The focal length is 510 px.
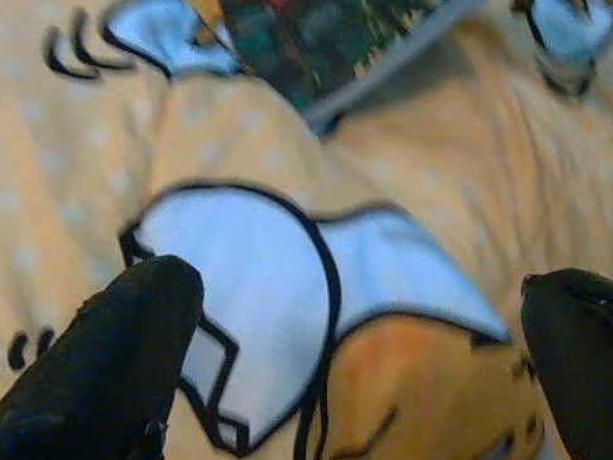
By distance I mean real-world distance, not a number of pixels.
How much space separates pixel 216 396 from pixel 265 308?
0.043m

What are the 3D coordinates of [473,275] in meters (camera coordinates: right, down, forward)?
(0.089, 0.025, 0.269)

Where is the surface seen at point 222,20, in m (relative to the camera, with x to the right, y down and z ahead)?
(-0.054, -0.134, 0.332)

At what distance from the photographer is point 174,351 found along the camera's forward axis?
0.295ft

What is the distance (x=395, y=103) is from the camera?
31.0 cm

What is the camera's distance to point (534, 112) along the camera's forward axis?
319mm

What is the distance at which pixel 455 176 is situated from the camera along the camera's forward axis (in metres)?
0.290

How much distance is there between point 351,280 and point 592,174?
0.196 meters

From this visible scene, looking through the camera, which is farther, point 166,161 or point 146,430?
point 166,161

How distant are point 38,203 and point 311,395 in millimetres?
144

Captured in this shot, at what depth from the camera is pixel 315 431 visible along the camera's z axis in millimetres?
227

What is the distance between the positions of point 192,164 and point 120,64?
0.213ft

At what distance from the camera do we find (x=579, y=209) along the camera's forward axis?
314 millimetres

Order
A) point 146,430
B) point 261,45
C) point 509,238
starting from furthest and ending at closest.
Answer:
point 261,45, point 509,238, point 146,430

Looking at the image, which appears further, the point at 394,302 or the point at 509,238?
the point at 509,238

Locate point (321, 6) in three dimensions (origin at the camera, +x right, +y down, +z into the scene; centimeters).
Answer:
(0.9, -13.8, 31.9)

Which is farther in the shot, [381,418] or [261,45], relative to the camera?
[261,45]

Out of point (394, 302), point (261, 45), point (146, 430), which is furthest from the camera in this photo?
point (261, 45)

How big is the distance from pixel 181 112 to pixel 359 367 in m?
0.147

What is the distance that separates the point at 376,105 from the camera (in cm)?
30.8

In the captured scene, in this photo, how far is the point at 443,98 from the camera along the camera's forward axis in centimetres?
31.4

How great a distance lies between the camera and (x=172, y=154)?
237 millimetres

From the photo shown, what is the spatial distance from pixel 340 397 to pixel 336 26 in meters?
0.217
